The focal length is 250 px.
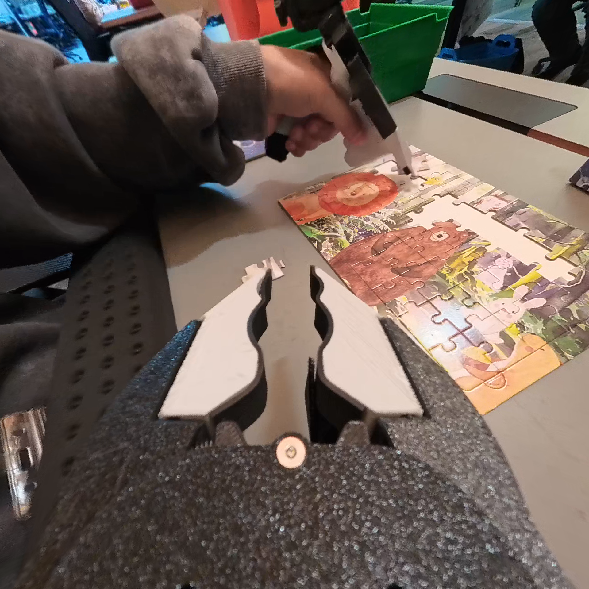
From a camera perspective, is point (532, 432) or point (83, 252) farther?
point (83, 252)

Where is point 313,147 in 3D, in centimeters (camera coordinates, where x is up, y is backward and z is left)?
(16.8, -28.1, -2.2)

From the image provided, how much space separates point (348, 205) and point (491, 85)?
0.413 metres

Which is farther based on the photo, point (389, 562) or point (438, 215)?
point (438, 215)

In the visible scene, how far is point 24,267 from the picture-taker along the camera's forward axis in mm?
327

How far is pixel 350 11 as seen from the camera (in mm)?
490

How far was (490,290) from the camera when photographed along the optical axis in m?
0.209

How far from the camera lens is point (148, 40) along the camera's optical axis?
0.647ft

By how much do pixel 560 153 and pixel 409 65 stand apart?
10.93 inches

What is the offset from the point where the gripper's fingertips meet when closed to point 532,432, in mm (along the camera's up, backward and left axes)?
(-99, 2, -146)

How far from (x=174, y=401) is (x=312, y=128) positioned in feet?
0.935

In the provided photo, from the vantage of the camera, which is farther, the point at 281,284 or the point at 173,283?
the point at 173,283

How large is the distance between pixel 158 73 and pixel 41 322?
0.248 m

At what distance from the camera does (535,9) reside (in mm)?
1504

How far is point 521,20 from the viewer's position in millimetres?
2681

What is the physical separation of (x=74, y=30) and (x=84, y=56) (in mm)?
3192

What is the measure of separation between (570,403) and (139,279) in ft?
1.167

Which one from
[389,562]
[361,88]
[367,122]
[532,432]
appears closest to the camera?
[389,562]

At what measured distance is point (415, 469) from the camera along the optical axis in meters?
0.049

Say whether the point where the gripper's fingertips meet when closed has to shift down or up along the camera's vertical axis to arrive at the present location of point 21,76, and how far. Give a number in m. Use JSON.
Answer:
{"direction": "up", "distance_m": 0.165}

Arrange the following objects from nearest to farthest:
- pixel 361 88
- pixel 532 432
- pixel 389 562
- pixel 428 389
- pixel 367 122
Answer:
pixel 389 562, pixel 428 389, pixel 532 432, pixel 361 88, pixel 367 122

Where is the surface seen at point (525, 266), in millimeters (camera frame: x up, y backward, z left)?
(25, -218, -203)

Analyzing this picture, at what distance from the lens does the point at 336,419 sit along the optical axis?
7.3 cm

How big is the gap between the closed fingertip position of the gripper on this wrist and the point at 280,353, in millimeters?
83

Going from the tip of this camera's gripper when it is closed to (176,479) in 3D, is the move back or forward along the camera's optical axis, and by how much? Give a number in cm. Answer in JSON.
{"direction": "back", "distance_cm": 10.5}

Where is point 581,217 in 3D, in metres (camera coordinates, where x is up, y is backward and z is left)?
(0.075, -0.241, -0.280)

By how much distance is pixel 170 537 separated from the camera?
41 millimetres
